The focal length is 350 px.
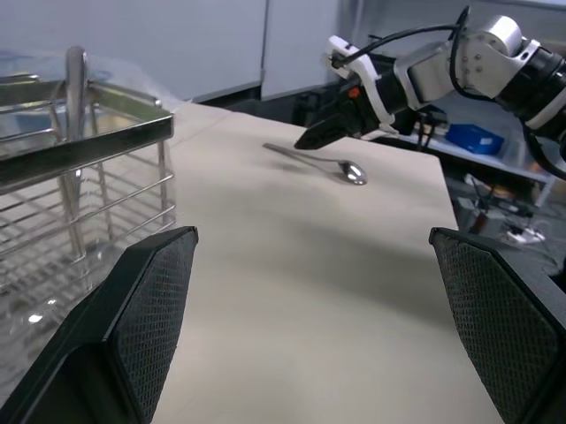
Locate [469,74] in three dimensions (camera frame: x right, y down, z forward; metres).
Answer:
(0.189, -0.140, 0.352)

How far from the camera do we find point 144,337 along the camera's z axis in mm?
66

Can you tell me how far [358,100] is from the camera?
41.3 centimetres

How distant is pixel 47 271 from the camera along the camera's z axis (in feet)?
0.577

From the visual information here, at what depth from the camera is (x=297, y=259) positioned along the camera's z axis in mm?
314

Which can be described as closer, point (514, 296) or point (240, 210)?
point (514, 296)

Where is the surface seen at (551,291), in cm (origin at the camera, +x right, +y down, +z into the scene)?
(5.0, 1.5, 6.4)

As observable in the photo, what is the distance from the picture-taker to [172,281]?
81 mm

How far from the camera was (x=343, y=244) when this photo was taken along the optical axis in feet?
1.125

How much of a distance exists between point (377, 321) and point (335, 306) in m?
0.032

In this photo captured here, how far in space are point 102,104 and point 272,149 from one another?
35.0cm

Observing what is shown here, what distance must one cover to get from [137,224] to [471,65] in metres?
0.343

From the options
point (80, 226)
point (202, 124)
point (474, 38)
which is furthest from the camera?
point (202, 124)

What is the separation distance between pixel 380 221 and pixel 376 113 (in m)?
0.129

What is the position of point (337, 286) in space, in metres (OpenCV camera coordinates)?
(0.045, 0.062, 0.289)

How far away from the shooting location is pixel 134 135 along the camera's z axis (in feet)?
0.509

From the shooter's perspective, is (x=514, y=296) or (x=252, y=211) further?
(x=252, y=211)

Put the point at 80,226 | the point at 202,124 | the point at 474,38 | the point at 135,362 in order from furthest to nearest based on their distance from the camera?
the point at 202,124
the point at 474,38
the point at 80,226
the point at 135,362

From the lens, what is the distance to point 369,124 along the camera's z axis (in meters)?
0.426

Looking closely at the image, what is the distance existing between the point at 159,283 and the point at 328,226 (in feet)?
0.993

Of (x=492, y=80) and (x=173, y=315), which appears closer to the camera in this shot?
(x=173, y=315)

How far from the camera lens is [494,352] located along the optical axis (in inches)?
2.81

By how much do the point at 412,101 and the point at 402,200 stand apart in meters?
0.121
